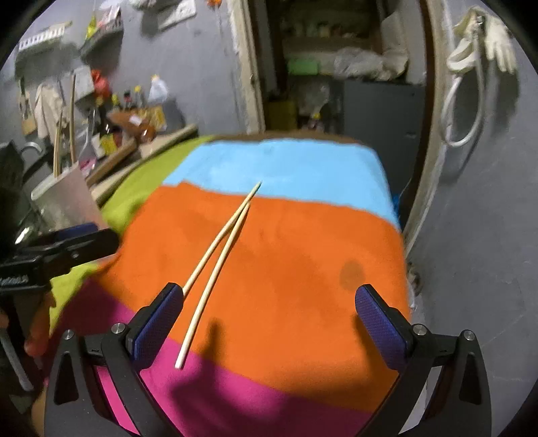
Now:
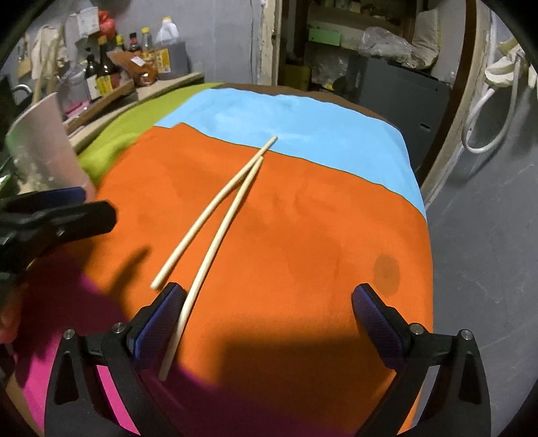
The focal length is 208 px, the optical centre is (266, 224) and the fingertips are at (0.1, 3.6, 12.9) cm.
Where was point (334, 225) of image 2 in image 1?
[307, 247]
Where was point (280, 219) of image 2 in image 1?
[264, 248]
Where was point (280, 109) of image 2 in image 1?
[263, 155]
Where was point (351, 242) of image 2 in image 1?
[322, 258]
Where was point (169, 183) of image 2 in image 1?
[178, 232]
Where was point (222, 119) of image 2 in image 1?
[215, 172]
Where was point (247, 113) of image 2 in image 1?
[236, 164]
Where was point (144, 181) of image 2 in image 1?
[160, 232]
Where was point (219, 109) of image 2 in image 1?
[212, 163]
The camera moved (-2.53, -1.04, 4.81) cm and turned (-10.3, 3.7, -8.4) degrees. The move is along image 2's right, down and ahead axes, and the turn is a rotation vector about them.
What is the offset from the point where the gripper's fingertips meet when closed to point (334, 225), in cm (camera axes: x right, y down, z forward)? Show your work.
In image 1: (307, 247)
Lens distortion: small
With the camera's turn undone = (307, 247) rotated by (10.3, -3.7, 8.4) degrees = (292, 214)
Parallax in x = 292 - 334 = -42 px
Pixels from centre = 292 - 266 = 26 px
Depth = (focal length * move right - pixels from centre * move ahead) / parallax = (208 * (-2.53) - 26 * 4.81) / (-42) = (-526.24 - 125.06) / (-42) = -651.3 / (-42) = 15.5 cm
Right of the camera = (x - centre x) * depth / focal length = (334 - 266) * 15.5 / 208 = 5.1 cm
Down from the camera = (y - centre y) * depth / focal length = (225 - 224) * 15.5 / 208 = 0.1 cm
Offset = (right, down, depth) - fingertips = (5.1, 0.1, 15.5) - (0.1, 3.6, 12.9) = (5.0, -3.5, 2.6) cm
Is that point where the fingertips would close? no
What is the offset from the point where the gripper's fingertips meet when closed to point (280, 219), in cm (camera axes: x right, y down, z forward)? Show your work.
In image 1: (264, 248)
Lens distortion: small
With the camera's turn undone = (264, 248) rotated by (10.3, -3.7, 8.4) degrees = (250, 209)
Parallax in x = 250 - 280 = -30 px
Pixels from centre = 250 - 266 = -16 px
Depth = (focal length * move right - pixels from centre * move ahead) / parallax = (208 * (-2.53) - (-16) * 4.81) / (-30) = (-526.24 - (-76.96)) / (-30) = -449.28 / (-30) = 15.0 cm
Right of the camera = (x - centre x) * depth / focal length = (280 - 266) * 15.0 / 208 = 1.0 cm
Down from the camera = (y - centre y) * depth / focal length = (219 - 224) * 15.0 / 208 = -0.4 cm
Offset = (right, down, depth) - fingertips = (1.0, -0.4, 15.0) - (0.1, 3.6, 12.9) = (0.9, -4.0, 2.1) cm
Is that point where the fingertips would close? no
